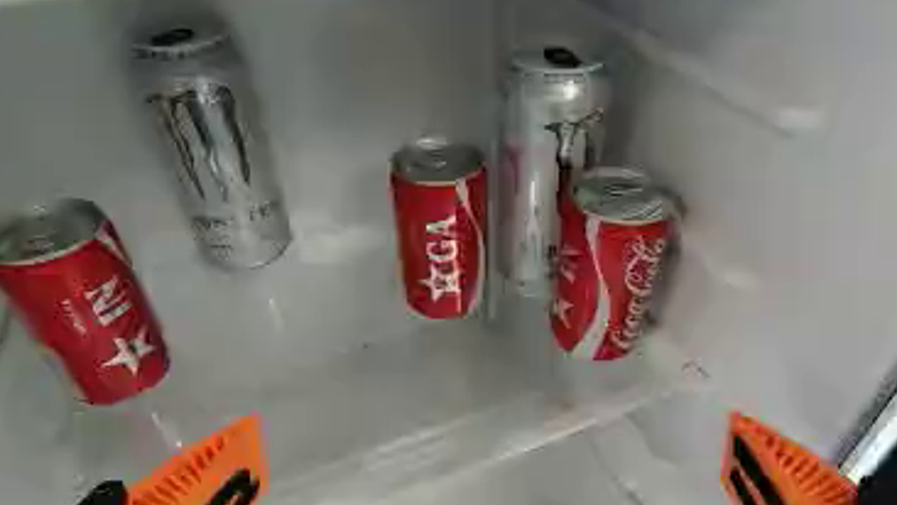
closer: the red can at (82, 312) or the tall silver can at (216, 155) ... the red can
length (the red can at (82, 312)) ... 10.8 centimeters
